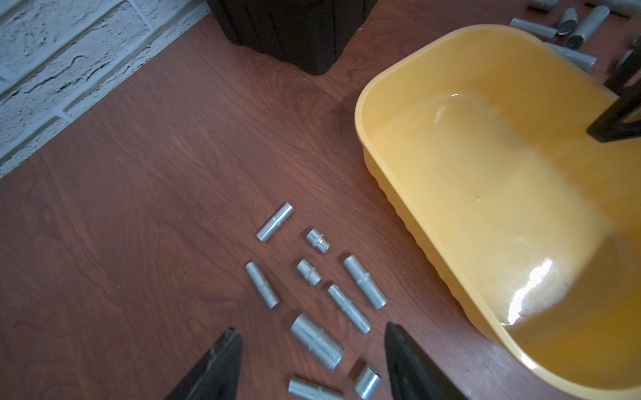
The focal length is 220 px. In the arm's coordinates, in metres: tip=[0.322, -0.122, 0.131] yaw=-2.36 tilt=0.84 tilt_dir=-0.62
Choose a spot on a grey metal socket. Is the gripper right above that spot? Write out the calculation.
Grey metal socket: at (357, 317)
Spot straight below the gripper: (340, 311)
Gap right in the image ≈ 0.014 m
Gap up in the image ≈ -0.004 m
Image right, in the arm's axes = (cos(yaw), sin(yaw)) = (cos(-2.36), sin(-2.36)) = (-0.710, -0.704)
Image up, in the arm's axes = (-sin(yaw), cos(yaw)) = (0.704, -0.710)
Move = gap right · image right + gap up · image up = 0.014 · (-0.710, -0.704) + (-0.004) · (0.704, -0.710) = (-0.013, -0.007) m
Target = tip + move = (0.322, -0.122) + (-0.013, -0.007) = (0.309, -0.129) m
Length of the move = √((-0.013)² + (-0.007)²) = 0.015 m
Lined up (within 0.02 m)? 0.015 < 0.02, so yes
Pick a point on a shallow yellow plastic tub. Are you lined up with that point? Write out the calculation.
Shallow yellow plastic tub: at (515, 199)
Spot straight below the gripper: (340, 311)
Gap right in the image ≈ 0.167 m
Gap up in the image ≈ 0.091 m
Image right, in the arm's axes = (cos(yaw), sin(yaw)) = (cos(-2.36), sin(-2.36)) = (-0.710, -0.704)
Image up, in the arm's axes = (-sin(yaw), cos(yaw)) = (0.704, -0.710)
Move = gap right · image right + gap up · image up = 0.167 · (-0.710, -0.704) + 0.091 · (0.704, -0.710) = (-0.055, -0.182) m
Target = tip + move = (0.322, -0.122) + (-0.055, -0.182) = (0.267, -0.304) m
Length of the move = √((-0.055)² + (-0.182)²) = 0.190 m
Lined up (within 0.02 m)? 0.190 ≥ 0.02, so no
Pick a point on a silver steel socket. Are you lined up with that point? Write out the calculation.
Silver steel socket: at (263, 286)
Spot straight below the gripper: (340, 311)
Gap right in the image ≈ -0.073 m
Gap up in the image ≈ 0.020 m
Image right, in the arm's axes = (cos(yaw), sin(yaw)) = (cos(-2.36), sin(-2.36)) = (-0.710, -0.704)
Image up, in the arm's axes = (-sin(yaw), cos(yaw)) = (0.704, -0.710)
Move = gap right · image right + gap up · image up = -0.073 · (-0.710, -0.704) + 0.020 · (0.704, -0.710) = (0.066, 0.037) m
Target = tip + move = (0.322, -0.122) + (0.066, 0.037) = (0.388, -0.085) m
Length of the move = √(0.066² + 0.037²) = 0.076 m
Lined up (within 0.02 m)? 0.076 ≥ 0.02, so no
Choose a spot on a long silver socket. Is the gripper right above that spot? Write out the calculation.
Long silver socket: at (305, 329)
Spot straight below the gripper: (340, 311)
Gap right in the image ≈ -0.030 m
Gap up in the image ≈ -0.013 m
Image right, in the arm's axes = (cos(yaw), sin(yaw)) = (cos(-2.36), sin(-2.36)) = (-0.710, -0.704)
Image up, in the arm's axes = (-sin(yaw), cos(yaw)) = (0.704, -0.710)
Move = gap right · image right + gap up · image up = -0.030 · (-0.710, -0.704) + (-0.013) · (0.704, -0.710) = (0.012, 0.030) m
Target = tip + move = (0.322, -0.122) + (0.012, 0.030) = (0.334, -0.092) m
Length of the move = √(0.012² + 0.030²) = 0.032 m
Lined up (within 0.02 m)? 0.032 ≥ 0.02, so no
